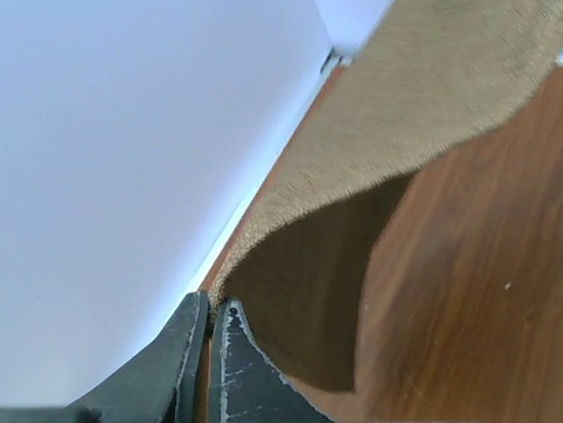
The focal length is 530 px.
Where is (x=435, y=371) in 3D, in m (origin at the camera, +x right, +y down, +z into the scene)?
(0.170, 0.179, 0.604)

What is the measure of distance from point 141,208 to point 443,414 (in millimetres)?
470

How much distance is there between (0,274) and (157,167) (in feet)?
0.862

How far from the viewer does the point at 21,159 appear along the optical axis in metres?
0.602

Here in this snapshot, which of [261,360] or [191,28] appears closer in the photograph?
[261,360]

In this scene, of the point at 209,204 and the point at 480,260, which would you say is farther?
the point at 209,204

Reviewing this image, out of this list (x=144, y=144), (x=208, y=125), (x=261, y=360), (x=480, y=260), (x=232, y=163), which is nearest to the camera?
(x=261, y=360)

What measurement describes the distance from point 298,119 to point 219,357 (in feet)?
3.052

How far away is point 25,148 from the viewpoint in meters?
0.605

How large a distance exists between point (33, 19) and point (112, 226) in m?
0.277

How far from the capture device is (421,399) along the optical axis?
0.591 meters

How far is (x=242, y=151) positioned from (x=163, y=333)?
81.0cm

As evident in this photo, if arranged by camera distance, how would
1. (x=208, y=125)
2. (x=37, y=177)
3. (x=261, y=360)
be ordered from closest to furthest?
(x=261, y=360) < (x=37, y=177) < (x=208, y=125)

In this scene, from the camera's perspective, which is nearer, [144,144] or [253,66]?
[144,144]

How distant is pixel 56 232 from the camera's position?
2.142 feet

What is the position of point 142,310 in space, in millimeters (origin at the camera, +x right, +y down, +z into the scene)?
(-209, 148, 784)

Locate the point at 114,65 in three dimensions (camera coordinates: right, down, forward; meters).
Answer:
(-0.220, -0.192, 0.686)

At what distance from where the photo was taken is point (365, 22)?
0.983 metres

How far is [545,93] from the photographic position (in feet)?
2.561

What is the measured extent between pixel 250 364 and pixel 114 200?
66.4 centimetres

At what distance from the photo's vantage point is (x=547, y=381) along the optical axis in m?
0.554

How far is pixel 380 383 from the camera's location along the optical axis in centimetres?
61.9

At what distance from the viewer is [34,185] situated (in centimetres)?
62.1
